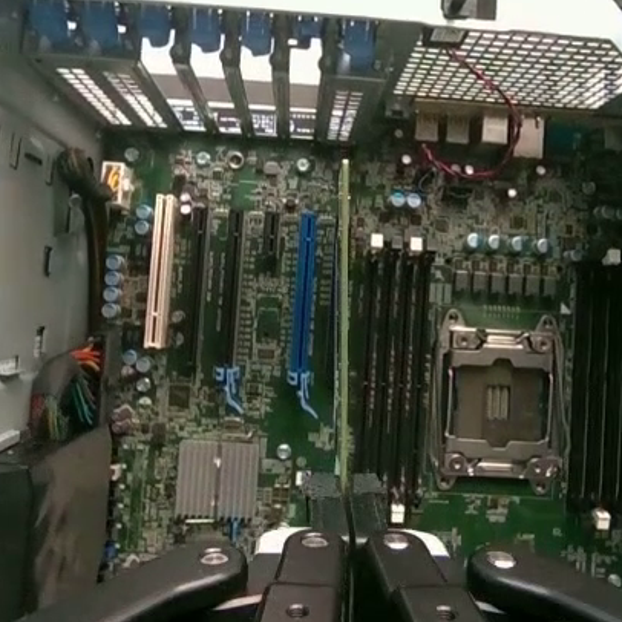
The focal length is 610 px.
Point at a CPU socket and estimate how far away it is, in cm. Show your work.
Location: (495, 374)
Edges: (497, 330), (497, 477)
Size in the image = 477 - 330 = 147 px
Actual size ≈ 8.4 cm
Depth = focal length · actual size / size in the image = 610 · 8.4 / 147 = 34.9 cm
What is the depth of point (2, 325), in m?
0.25
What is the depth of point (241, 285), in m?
0.35
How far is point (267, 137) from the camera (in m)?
0.35
